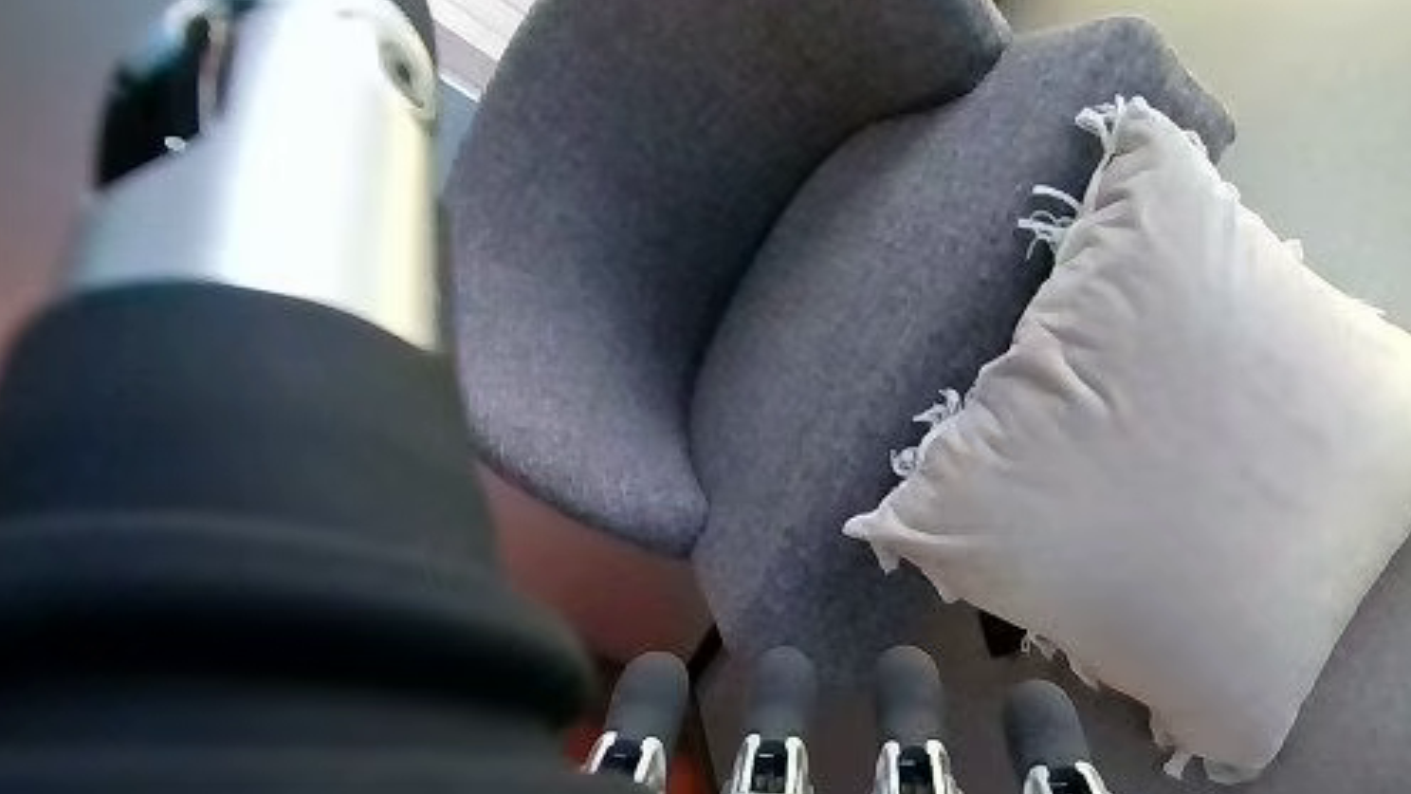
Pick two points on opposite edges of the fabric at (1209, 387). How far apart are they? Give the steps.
Real size: about 35.1 cm
Edge pixels: (1049, 640), (1296, 251)
Apparent size = sqrt((1296 - 1049)^2 + (640 - 251)^2) = 461 px
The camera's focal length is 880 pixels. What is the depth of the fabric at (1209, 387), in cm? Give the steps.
Depth = focal length * real size / apparent size = 880 * 35.1 / 461 = 67.0 cm
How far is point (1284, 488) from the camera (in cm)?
66.2
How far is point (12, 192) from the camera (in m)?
1.157
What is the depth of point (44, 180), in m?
1.158
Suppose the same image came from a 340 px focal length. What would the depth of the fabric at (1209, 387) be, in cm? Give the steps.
Depth = focal length * real size / apparent size = 340 * 35.1 / 461 = 25.9 cm
